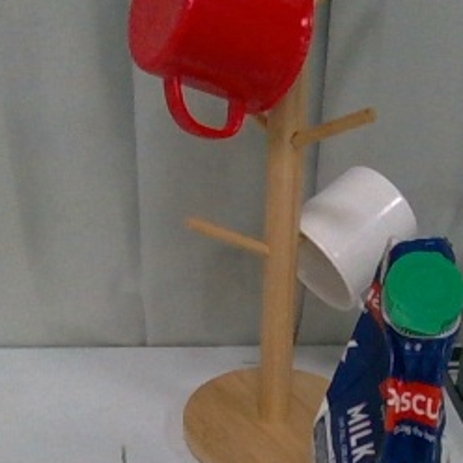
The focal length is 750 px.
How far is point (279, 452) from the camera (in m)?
0.490
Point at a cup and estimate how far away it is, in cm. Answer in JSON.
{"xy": [219, 25], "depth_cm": 33.5}
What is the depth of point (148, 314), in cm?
59.0
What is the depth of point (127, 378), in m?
0.589
